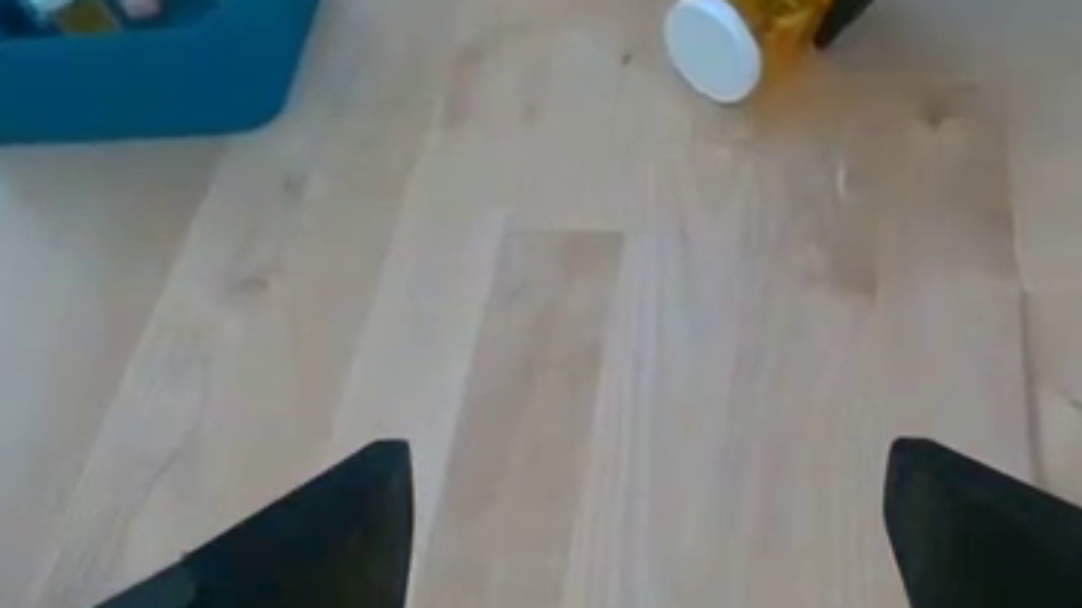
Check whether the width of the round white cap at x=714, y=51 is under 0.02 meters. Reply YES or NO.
NO
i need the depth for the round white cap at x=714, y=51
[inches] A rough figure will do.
14 inches
